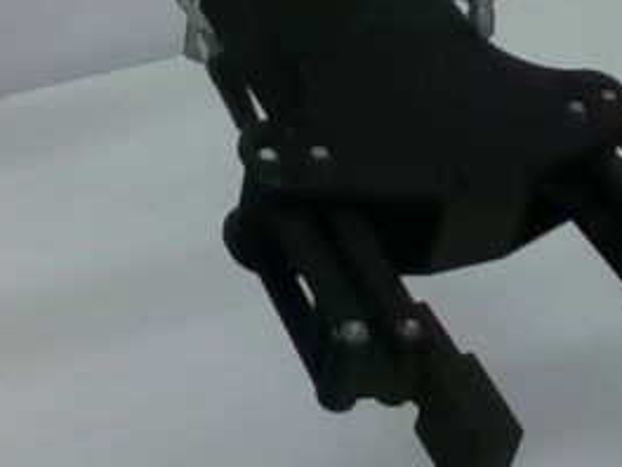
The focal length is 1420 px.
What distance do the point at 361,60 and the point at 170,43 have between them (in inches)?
21.52

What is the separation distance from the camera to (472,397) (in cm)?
26.6

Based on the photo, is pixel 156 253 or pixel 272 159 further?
pixel 156 253

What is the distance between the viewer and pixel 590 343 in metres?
0.490

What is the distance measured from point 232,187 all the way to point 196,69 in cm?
16.1

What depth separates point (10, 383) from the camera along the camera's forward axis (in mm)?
552

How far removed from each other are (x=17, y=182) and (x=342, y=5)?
0.425m

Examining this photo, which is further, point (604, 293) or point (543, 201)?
point (604, 293)

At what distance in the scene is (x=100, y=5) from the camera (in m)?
0.825

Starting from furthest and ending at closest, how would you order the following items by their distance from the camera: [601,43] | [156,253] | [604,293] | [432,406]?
[601,43], [156,253], [604,293], [432,406]

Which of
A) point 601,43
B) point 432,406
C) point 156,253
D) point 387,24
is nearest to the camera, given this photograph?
point 432,406

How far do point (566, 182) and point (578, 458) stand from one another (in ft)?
0.499

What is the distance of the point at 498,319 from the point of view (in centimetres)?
51.6

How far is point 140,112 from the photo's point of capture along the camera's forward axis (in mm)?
765

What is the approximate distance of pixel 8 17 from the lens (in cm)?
82.0

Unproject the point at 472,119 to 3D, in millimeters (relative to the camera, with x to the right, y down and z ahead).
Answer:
(34, -24, 303)

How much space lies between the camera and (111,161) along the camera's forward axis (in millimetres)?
716

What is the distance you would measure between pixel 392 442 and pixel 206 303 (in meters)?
0.131

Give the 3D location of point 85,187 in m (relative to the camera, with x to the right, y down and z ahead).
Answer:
(-0.107, -0.022, 0.696)

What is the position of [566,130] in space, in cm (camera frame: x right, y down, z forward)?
(5.5, -2.2, 30.5)

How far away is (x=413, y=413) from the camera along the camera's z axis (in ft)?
1.565

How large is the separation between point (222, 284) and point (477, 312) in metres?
0.114

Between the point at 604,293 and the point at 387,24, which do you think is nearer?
the point at 387,24
